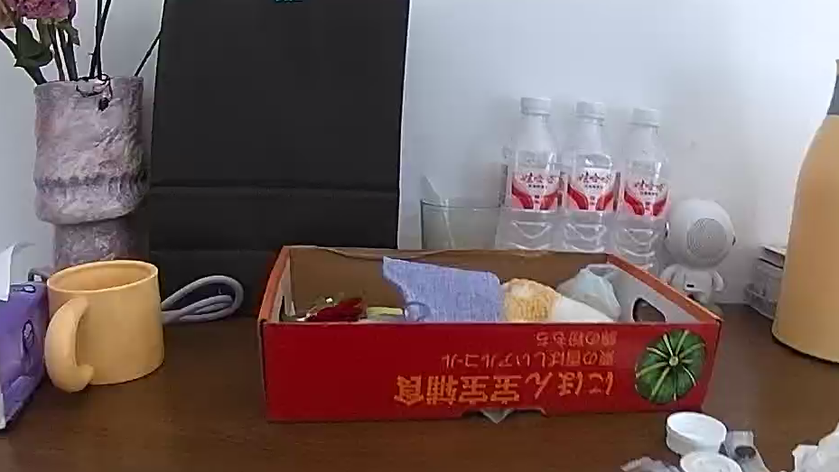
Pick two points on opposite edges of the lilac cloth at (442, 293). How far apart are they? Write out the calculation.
Physical size: about 8.6 cm
Endpoints: (397, 288), (502, 301)
Size in the image = sqrt((502 - 397)^2 + (301 - 288)^2) = 106 px
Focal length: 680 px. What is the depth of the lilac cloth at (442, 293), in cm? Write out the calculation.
Depth = focal length * physical size / size in the image = 680 * 8.6 / 106 = 55.2 cm
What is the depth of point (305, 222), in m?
0.630
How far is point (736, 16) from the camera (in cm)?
72.1
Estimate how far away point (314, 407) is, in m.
0.437
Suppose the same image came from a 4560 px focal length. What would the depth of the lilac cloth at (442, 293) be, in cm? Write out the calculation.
Depth = focal length * physical size / size in the image = 4560 * 8.6 / 106 = 370.0 cm
